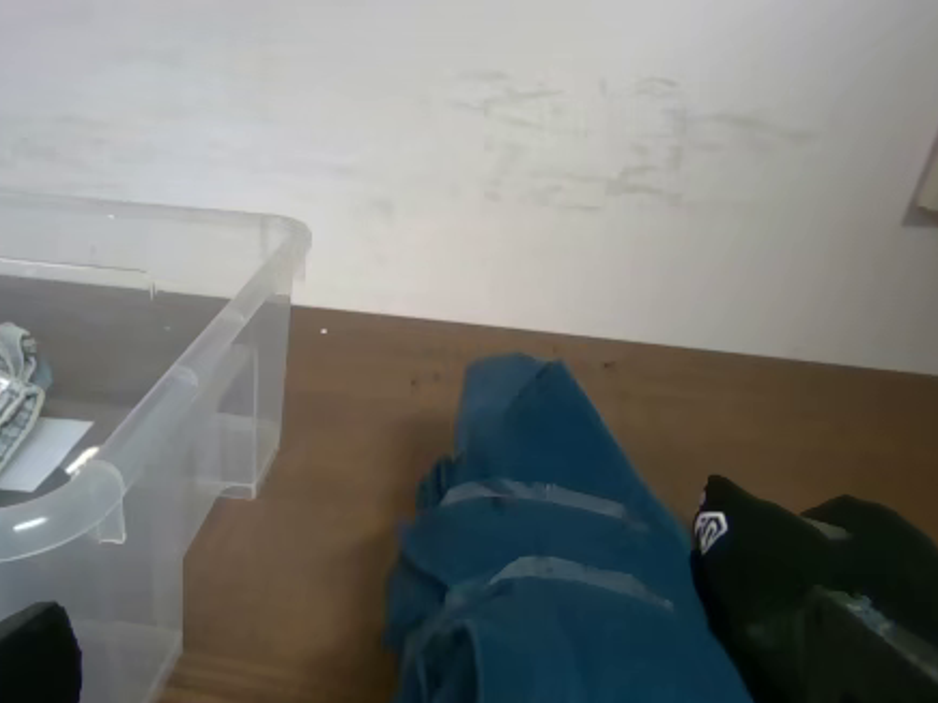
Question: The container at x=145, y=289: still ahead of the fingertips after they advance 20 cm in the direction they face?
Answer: Yes.

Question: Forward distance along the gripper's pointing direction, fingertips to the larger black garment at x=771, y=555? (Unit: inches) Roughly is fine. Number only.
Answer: 7

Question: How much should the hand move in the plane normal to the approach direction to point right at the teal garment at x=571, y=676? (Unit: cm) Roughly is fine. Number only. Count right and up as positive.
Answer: [5, -9]

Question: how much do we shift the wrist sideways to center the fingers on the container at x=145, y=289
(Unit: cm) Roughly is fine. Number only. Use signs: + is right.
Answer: -16

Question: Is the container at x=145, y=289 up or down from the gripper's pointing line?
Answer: down

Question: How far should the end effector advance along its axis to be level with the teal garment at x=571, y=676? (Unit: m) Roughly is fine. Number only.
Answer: 0.08

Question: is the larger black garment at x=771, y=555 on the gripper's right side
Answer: Yes.

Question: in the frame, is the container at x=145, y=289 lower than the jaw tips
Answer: No.

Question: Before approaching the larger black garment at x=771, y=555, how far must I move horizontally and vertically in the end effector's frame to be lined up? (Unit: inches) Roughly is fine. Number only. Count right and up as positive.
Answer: [6, -5]

